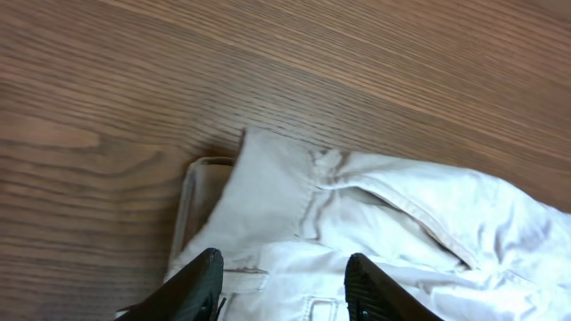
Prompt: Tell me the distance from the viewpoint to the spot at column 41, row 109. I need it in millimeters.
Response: 183

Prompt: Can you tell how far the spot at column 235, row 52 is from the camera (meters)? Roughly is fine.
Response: 0.22

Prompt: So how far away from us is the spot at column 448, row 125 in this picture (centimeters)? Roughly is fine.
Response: 27

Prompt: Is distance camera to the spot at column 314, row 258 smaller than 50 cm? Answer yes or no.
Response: yes

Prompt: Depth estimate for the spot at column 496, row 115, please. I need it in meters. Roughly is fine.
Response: 0.29

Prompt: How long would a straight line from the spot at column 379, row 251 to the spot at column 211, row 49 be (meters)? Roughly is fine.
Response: 0.20

